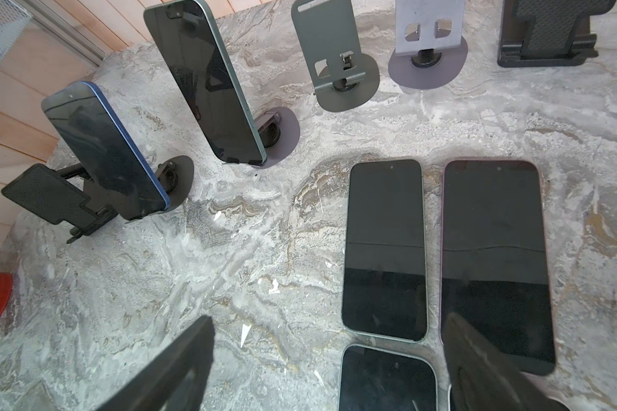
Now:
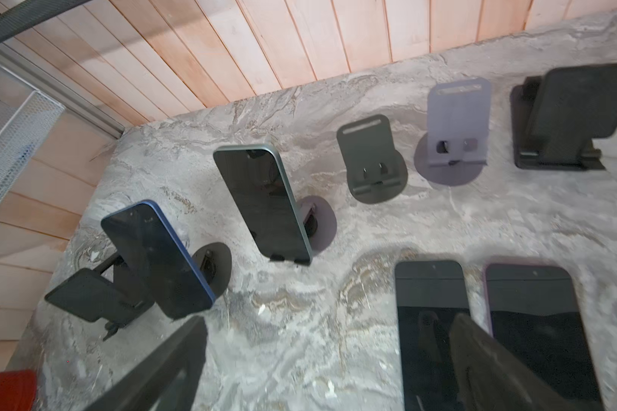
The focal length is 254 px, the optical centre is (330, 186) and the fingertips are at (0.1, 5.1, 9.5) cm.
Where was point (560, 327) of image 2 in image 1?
[516, 221]
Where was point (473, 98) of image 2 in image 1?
out of view
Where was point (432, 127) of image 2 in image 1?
[401, 10]
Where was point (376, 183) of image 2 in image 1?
[339, 82]
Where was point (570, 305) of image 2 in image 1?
[532, 201]
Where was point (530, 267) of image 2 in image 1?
[494, 162]
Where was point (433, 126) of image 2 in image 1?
[403, 8]
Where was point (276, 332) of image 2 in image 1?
[229, 236]
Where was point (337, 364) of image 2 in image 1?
[284, 263]
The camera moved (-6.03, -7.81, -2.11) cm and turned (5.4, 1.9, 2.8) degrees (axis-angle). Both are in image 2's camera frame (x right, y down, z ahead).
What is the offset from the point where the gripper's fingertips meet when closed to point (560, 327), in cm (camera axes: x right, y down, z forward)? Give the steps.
Match in image 1: (516, 221)
Lens distortion: small, but non-square pixels can throw off triangulation
Estimated depth ≈ 22.4 cm
Right of the camera ≈ 20.4 cm
Down from the camera ≈ 11.7 cm
Offset = (right, down, depth) - fingertips = (20.4, 11.7, 22.4) - (0.1, 5.1, 9.5) = (20.3, 6.6, 12.9) cm
Between the fingers? no
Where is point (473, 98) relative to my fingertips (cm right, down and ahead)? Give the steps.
Match in image 1: out of view, so can't triangulate
Estimated depth ≈ 25.5 cm
Right of the camera ≈ 14.5 cm
Down from the camera ≈ -8.3 cm
Offset = (right, down, depth) - fingertips = (14.5, -8.3, 25.5) - (0.1, 5.1, 9.5) = (14.4, -13.4, 16.0) cm
Between the fingers? no
